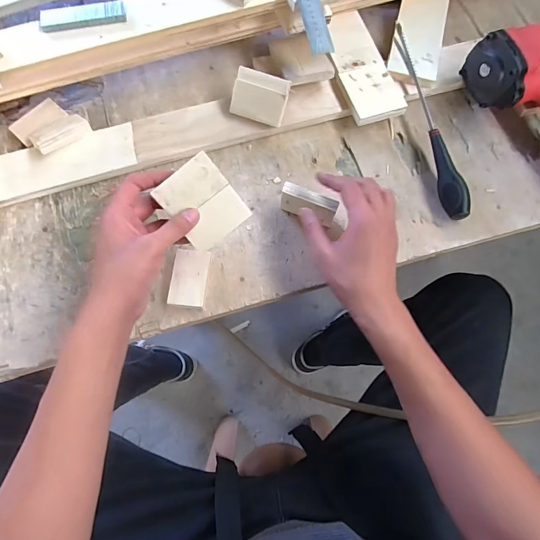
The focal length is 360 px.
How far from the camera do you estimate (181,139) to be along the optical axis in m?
0.529

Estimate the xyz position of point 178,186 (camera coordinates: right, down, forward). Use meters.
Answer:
(-0.100, -0.091, 0.393)

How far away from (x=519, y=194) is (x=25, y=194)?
714 millimetres

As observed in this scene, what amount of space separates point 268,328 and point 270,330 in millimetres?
12

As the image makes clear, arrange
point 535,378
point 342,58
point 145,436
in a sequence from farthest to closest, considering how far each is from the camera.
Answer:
point 535,378
point 145,436
point 342,58

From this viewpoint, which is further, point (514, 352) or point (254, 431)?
point (514, 352)

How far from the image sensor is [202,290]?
46.2cm

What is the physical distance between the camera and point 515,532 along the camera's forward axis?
1.009ft

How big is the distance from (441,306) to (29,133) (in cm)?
69.7

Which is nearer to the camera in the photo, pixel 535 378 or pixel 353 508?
pixel 353 508

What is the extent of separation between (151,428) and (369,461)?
88.3cm

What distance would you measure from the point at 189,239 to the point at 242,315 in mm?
870

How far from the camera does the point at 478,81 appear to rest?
1.677 ft

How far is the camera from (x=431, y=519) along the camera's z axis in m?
0.463

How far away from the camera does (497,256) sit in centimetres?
181.4

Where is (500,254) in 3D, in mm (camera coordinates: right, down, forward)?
(1156, -79, 1810)

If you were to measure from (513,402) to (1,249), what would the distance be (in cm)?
169.4

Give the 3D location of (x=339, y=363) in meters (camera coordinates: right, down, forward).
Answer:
(0.196, 0.265, 1.023)

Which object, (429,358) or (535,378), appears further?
(535,378)

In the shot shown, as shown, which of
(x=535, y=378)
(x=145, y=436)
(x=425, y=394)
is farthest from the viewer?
(x=535, y=378)

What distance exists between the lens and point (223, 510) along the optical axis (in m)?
0.453

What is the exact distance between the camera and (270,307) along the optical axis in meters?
1.220

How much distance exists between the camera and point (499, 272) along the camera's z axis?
71.31 inches
